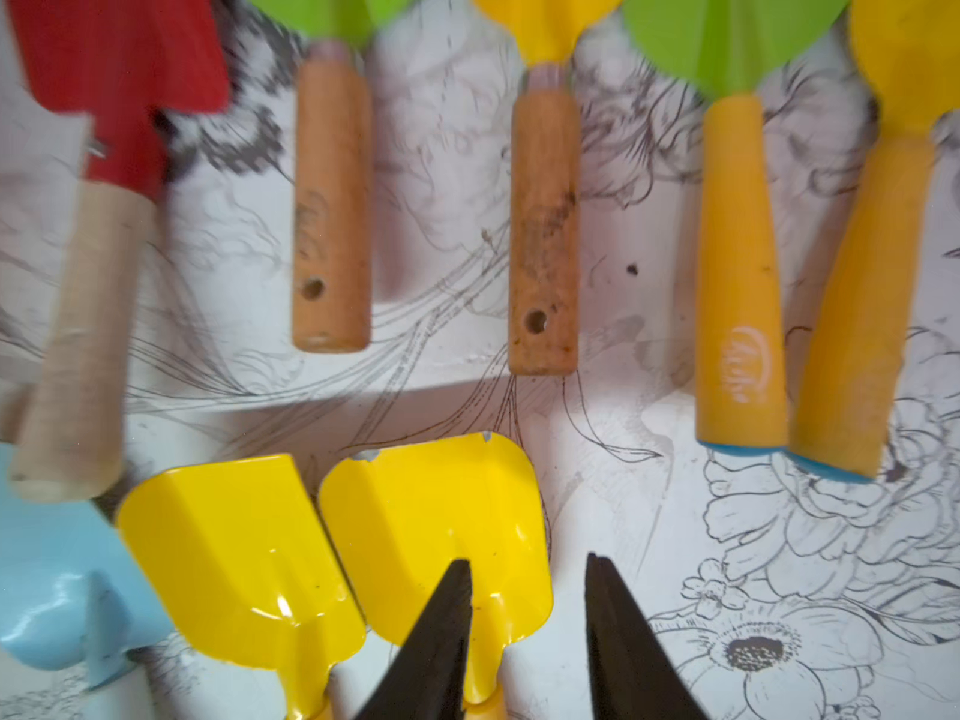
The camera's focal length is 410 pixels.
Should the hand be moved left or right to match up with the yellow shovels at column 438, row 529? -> left
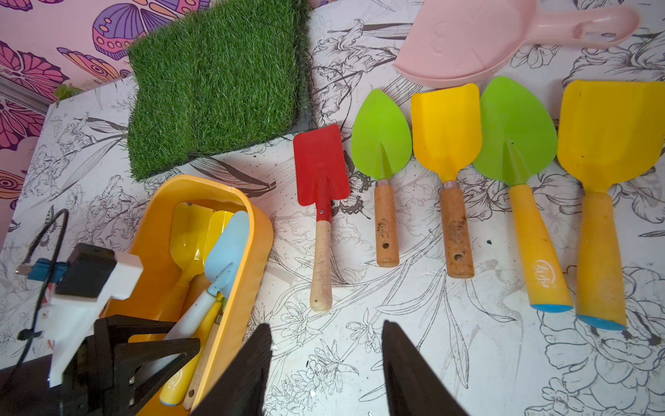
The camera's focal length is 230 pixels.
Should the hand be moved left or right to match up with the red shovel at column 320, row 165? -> left
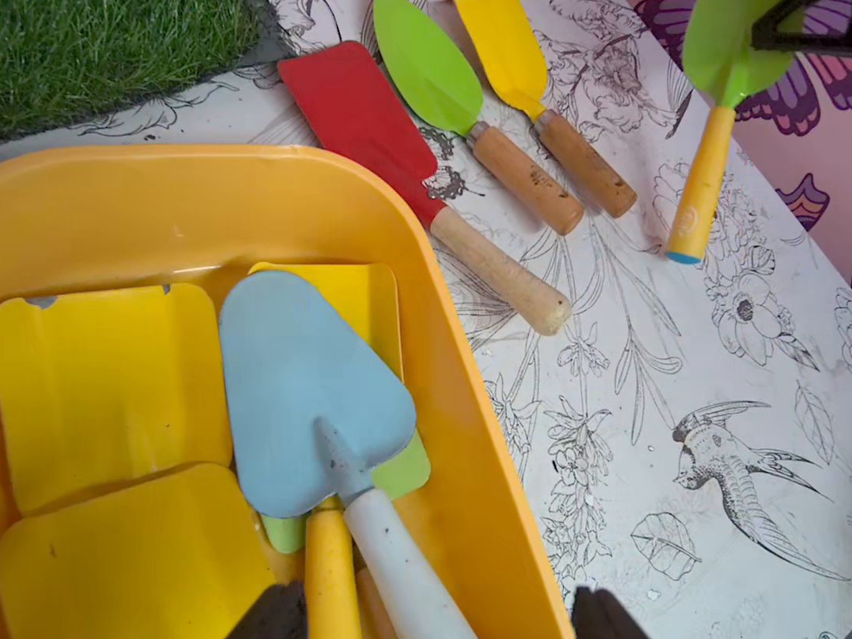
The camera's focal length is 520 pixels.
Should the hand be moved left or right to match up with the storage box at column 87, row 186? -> left
